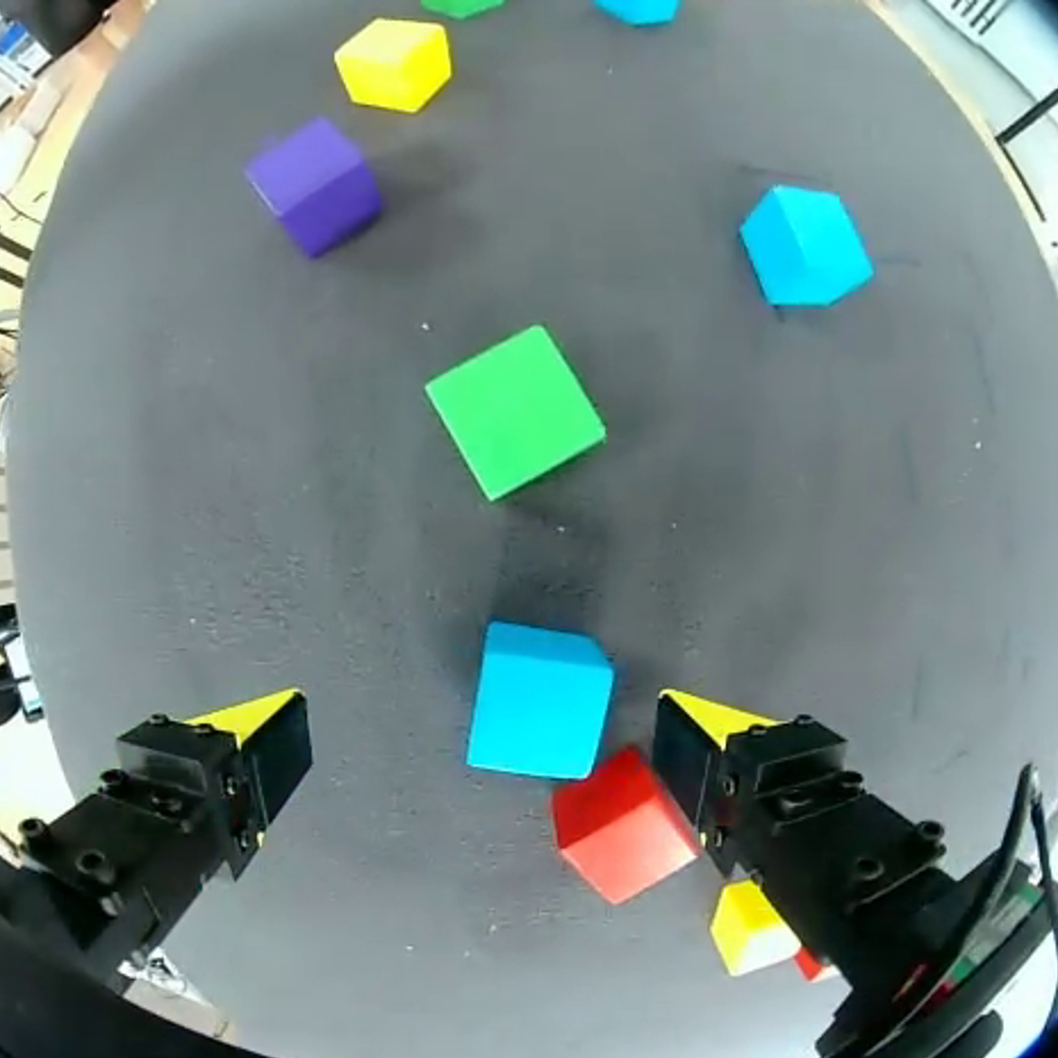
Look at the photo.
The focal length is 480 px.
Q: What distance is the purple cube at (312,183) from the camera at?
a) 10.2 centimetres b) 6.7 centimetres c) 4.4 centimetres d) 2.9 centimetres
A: a) 10.2 centimetres
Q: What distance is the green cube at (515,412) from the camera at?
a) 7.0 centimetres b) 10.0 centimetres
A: b) 10.0 centimetres
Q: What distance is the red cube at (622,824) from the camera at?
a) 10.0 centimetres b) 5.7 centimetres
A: a) 10.0 centimetres
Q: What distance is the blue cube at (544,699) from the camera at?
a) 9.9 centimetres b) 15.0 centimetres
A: a) 9.9 centimetres
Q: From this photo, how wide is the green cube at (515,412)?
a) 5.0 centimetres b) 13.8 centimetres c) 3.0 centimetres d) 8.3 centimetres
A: c) 3.0 centimetres
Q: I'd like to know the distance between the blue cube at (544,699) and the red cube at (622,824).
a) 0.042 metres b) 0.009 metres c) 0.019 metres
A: a) 0.042 metres
